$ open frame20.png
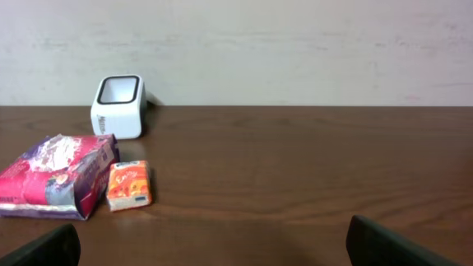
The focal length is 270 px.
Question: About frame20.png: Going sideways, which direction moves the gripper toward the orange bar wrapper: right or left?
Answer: left

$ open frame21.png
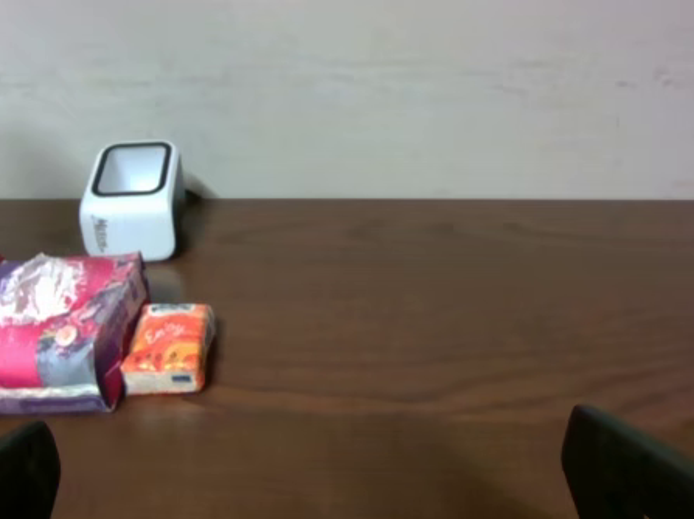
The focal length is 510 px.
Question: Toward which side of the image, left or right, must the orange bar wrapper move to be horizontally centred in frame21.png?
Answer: right

